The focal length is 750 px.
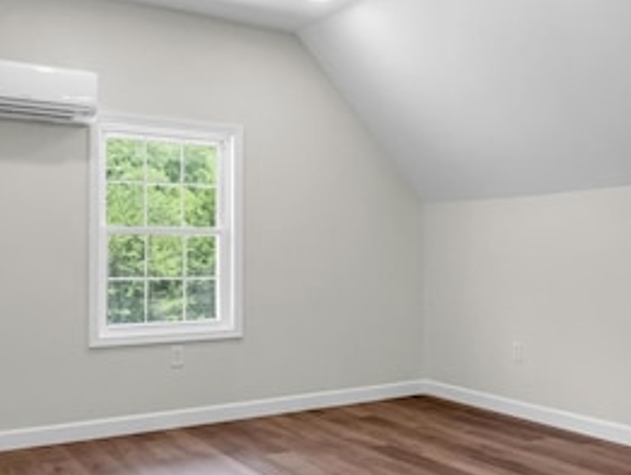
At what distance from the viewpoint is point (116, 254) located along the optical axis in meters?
5.10

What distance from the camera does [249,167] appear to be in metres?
5.42

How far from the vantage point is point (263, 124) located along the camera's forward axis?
18.0ft

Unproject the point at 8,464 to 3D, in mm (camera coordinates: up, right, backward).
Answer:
(-1233, -1619, -4331)

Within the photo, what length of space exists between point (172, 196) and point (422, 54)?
1.93 metres

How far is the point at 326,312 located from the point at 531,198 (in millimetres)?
1742

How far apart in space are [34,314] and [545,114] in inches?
128

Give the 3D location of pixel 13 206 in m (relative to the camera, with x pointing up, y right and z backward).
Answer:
(0.17, -1.71, -4.71)

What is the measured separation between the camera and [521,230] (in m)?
5.12

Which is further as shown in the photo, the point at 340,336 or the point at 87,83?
the point at 340,336

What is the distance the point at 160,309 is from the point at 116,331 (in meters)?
0.33

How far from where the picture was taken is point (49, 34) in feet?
15.8

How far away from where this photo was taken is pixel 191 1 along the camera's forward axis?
498 centimetres

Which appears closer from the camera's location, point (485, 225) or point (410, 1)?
point (410, 1)

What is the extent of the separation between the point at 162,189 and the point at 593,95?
113 inches

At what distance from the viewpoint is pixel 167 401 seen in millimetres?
5087

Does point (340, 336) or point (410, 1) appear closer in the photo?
point (410, 1)

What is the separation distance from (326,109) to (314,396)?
214 cm

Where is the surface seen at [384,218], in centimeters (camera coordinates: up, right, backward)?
(15, 57, -595)

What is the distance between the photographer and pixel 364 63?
17.4ft

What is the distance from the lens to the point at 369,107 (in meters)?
5.67
